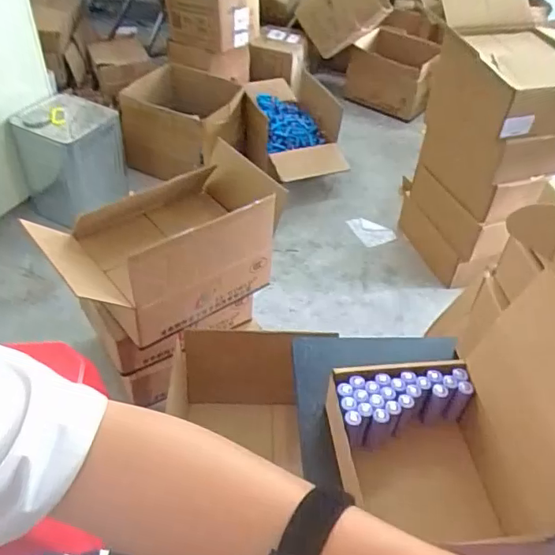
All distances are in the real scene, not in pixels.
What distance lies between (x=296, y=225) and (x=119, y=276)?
0.75 m

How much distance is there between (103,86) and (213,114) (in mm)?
555

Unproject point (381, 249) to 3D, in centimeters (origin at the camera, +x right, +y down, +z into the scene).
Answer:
(32.8, -8.8, 171.2)

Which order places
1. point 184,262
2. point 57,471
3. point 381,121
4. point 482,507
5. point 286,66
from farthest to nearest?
point 381,121, point 286,66, point 184,262, point 482,507, point 57,471

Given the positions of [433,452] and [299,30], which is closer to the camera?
[433,452]

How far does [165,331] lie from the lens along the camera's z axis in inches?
43.62

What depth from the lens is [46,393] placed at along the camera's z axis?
1.060 feet

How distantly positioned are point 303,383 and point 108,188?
1.34 meters

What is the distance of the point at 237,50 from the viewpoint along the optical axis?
6.615 ft

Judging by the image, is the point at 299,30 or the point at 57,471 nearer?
the point at 57,471

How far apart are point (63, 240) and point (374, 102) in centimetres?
167.7

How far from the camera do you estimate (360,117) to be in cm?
217.3

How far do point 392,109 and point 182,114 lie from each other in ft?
3.52

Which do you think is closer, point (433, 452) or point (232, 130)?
point (433, 452)

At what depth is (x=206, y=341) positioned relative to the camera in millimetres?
1174

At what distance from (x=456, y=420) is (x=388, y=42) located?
7.248 ft

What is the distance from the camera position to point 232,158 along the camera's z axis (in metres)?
1.19

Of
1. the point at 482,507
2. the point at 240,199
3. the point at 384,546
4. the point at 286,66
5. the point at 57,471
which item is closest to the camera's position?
the point at 384,546

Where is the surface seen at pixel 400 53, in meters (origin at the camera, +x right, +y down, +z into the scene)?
(0.537, -0.982, 2.384)

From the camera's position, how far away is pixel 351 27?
6.776ft

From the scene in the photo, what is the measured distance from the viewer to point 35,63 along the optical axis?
59.44 inches

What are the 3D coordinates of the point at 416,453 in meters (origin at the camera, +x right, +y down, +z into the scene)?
(0.126, 0.160, 0.493)

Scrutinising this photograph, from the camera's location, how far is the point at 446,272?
5.317 feet
